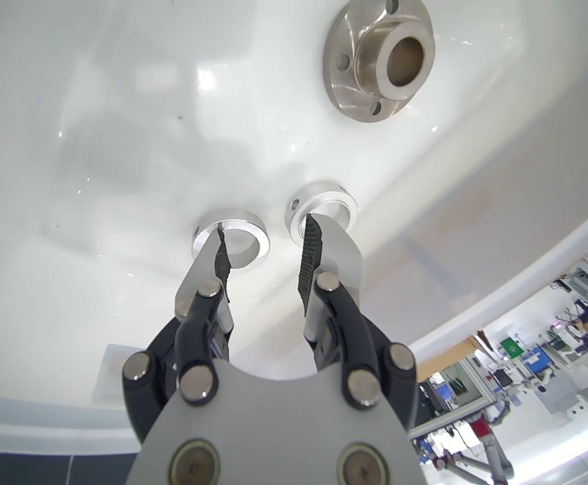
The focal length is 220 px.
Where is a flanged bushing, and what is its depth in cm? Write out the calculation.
Pixel: (348, 78)
Opposite edges: (322, 61), (433, 61)
Span in pixels = 433 − 322 = 111 px
Physical span ≈ 4.7 cm
Depth = focal length × physical span / span in pixels = 220 × 4.7 / 111 = 9.3 cm
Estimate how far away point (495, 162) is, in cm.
16.7
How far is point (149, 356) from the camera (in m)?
0.067
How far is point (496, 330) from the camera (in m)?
3.335
